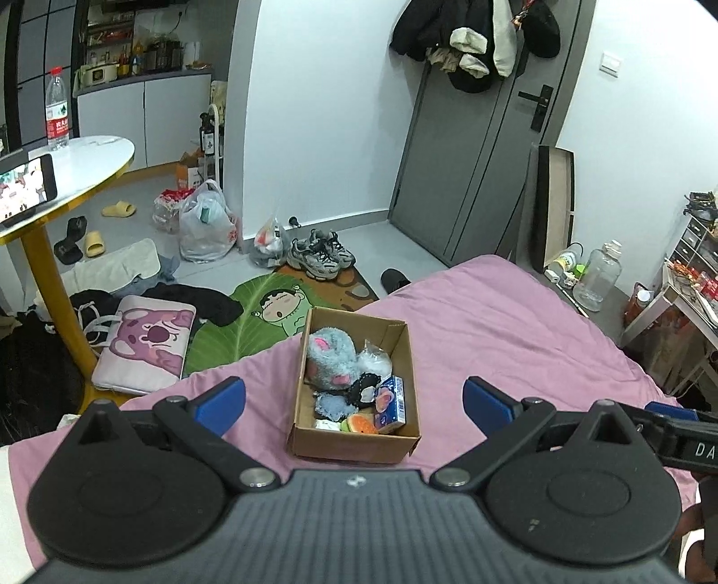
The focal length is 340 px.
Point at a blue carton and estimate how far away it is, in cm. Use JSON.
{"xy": [393, 405], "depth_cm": 43.7}
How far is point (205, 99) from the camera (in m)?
1.830
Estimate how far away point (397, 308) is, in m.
0.669
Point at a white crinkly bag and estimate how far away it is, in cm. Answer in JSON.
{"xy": [374, 359], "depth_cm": 51.0}
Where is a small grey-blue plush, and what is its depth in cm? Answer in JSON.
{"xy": [330, 405], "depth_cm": 45.4}
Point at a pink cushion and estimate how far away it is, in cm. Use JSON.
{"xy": [147, 342], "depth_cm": 88.1}
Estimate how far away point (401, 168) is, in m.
1.752
